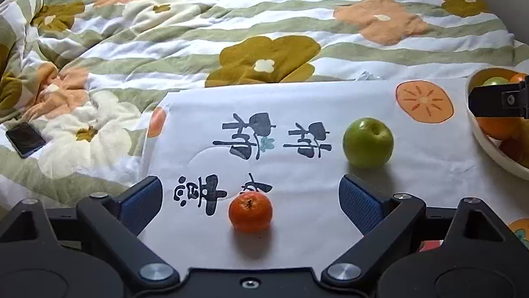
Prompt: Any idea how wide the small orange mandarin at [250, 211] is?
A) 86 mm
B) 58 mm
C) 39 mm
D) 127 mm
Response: C) 39 mm

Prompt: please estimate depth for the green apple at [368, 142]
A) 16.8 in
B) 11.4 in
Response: B) 11.4 in

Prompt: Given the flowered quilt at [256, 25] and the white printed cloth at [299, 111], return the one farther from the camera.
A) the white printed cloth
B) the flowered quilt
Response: B) the flowered quilt

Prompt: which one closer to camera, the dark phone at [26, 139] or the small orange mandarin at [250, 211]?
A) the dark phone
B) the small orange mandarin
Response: B) the small orange mandarin

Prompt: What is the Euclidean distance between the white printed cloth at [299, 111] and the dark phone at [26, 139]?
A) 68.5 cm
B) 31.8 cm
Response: A) 68.5 cm

